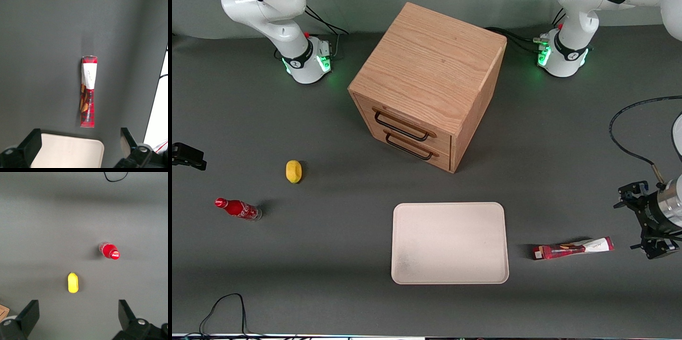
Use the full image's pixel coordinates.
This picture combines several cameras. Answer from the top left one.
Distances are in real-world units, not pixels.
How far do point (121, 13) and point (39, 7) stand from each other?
27.7 centimetres

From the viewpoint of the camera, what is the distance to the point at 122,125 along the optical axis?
0.518 metres

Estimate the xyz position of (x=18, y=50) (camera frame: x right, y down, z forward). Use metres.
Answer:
(-0.222, -0.115, 0.472)

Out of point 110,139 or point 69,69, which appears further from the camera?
point 110,139

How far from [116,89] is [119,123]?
13.6 cm

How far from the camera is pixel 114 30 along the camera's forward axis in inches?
18.39

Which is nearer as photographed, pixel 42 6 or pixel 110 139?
pixel 42 6

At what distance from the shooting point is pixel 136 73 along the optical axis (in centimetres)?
48.9

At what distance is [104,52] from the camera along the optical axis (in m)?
0.478

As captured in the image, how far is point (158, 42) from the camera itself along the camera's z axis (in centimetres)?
47.4

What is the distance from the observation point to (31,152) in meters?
0.123

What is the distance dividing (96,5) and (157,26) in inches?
8.81

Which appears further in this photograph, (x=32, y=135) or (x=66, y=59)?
(x=66, y=59)

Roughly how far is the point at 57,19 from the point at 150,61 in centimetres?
35.6

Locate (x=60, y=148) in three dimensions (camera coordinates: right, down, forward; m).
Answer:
(-0.091, 0.251, 0.525)

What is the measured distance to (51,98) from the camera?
0.498 metres

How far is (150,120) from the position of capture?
0.516 meters
